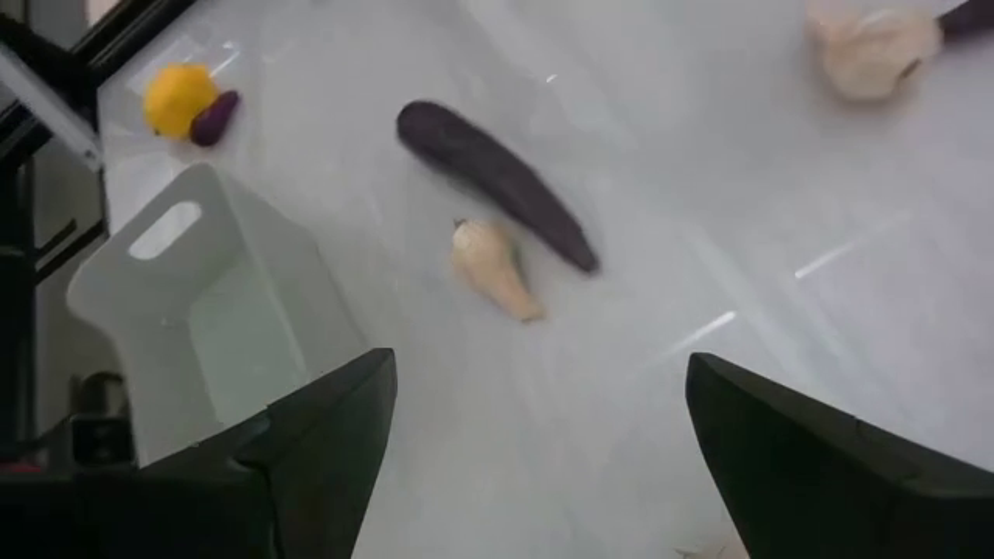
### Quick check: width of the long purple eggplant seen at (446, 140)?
2.8 cm

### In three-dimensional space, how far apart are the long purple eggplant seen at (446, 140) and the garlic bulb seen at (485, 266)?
8.5 cm

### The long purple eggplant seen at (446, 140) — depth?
30.7 cm

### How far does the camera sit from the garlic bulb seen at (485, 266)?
28.1 cm

